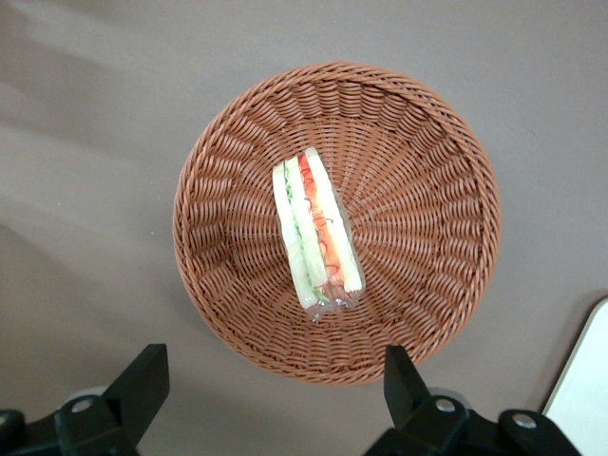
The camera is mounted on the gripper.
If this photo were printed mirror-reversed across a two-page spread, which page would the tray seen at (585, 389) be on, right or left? left
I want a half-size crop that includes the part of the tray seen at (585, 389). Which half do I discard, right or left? left
